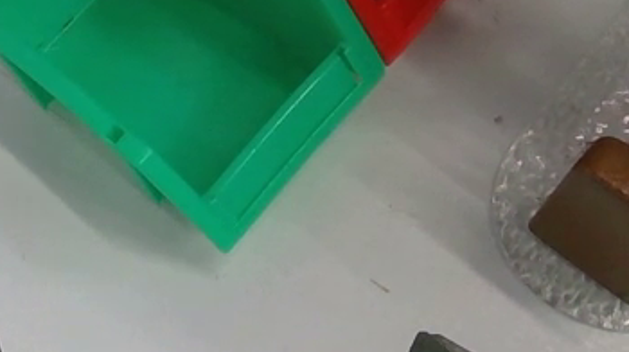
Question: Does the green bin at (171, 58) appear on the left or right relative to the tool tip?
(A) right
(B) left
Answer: (B) left

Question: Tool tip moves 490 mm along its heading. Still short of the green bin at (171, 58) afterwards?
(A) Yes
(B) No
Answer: (B) No

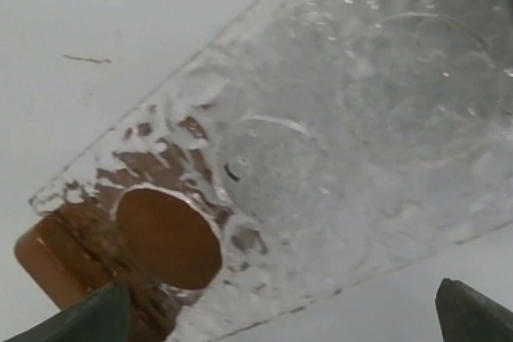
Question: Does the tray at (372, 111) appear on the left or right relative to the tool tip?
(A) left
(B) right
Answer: (B) right

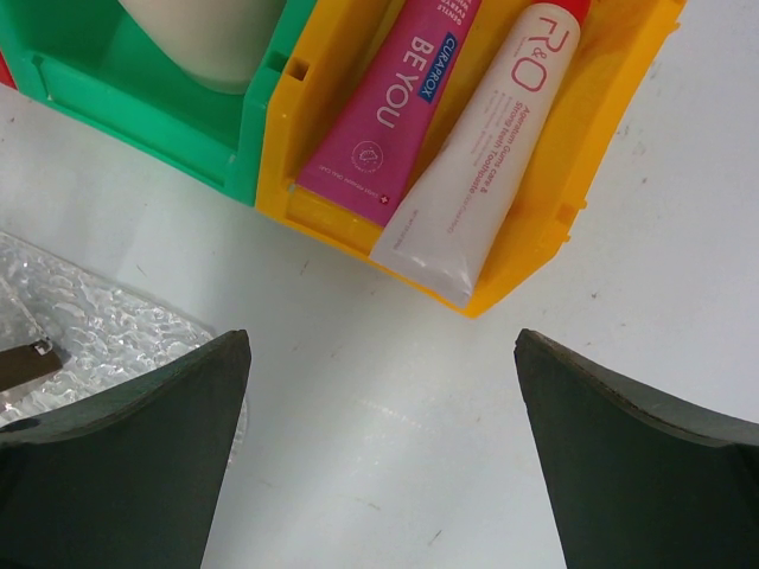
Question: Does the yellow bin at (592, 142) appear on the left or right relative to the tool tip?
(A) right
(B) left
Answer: (A) right

